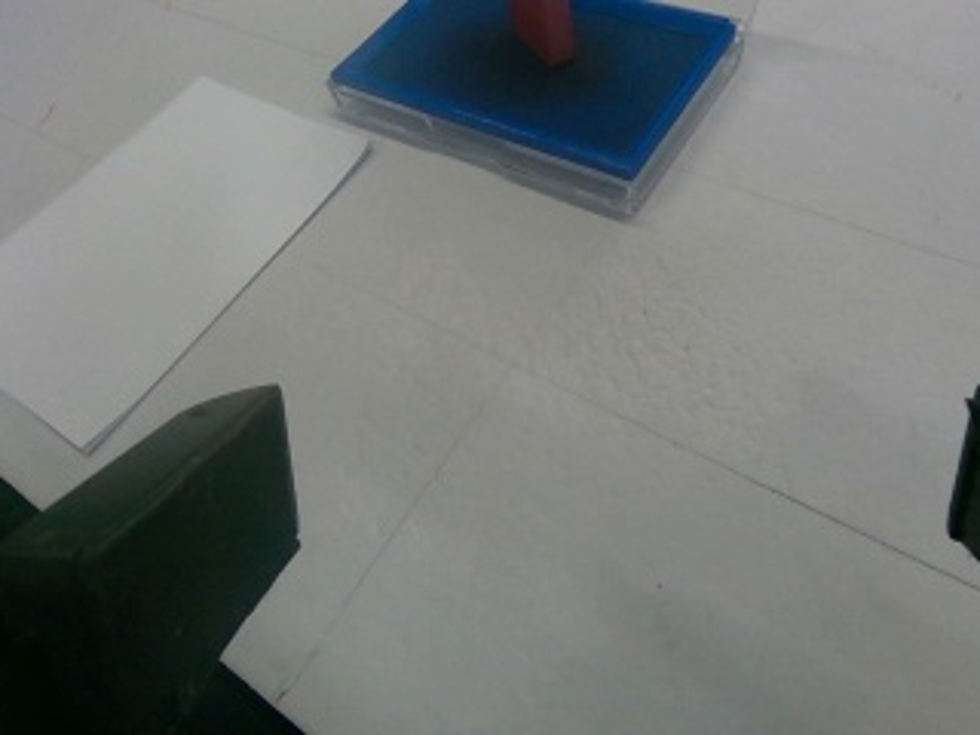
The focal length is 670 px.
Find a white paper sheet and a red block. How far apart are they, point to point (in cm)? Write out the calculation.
White paper sheet: at (81, 310), depth ≈ 23.4 cm
Red block: at (549, 44), depth ≈ 23.7 cm
Difference in the image plane ≈ 19.1 cm
Depth difference = 23.7 - 23.4 = 0.3 cm
Total distance = √(difference in the image plane² + depth difference²) = √(19.1² + 0.3²) = 19.1 cm
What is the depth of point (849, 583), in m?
0.159
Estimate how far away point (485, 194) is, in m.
0.237
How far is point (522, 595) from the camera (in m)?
0.167
